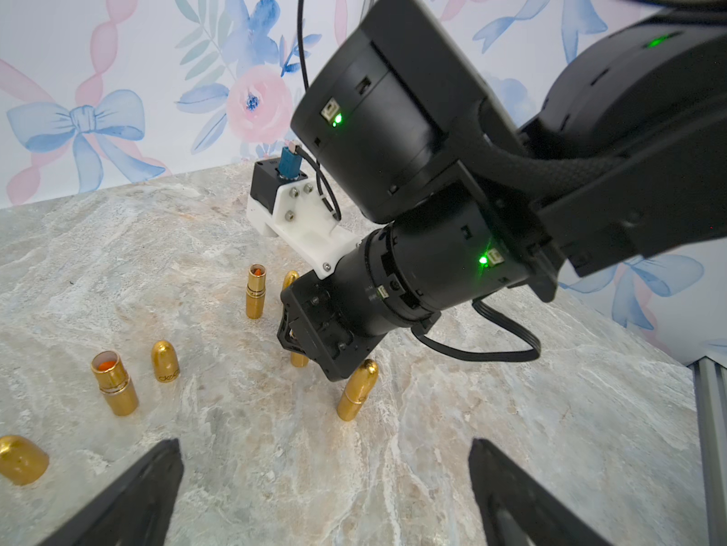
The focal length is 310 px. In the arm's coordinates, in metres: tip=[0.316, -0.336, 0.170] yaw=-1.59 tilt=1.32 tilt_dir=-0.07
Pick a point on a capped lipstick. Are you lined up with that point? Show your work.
Capped lipstick: pixel (357, 390)
Where the gripper would land if lowered straight down: below the image
Error right in the image ≈ 0.048 m
Error up in the image ≈ 0.089 m
Image right, in the arm's axes = (cos(yaw), sin(yaw)) = (cos(-1.59), sin(-1.59)) = (-0.019, -1.000)
Image up, in the arm's axes = (-sin(yaw), cos(yaw)) = (1.000, -0.019)
Move = error right · image right + error up · image up = 0.048 · (-0.019, -1.000) + 0.089 · (1.000, -0.019) = (0.088, -0.050) m
New position = tip + move = (0.316, -0.336) + (0.088, -0.050) = (0.404, -0.386) m
Distance to move = √(0.088² + (-0.050)²) = 0.101 m
Lined up (within 0.02 m)? 0.101 ≥ 0.02, so no
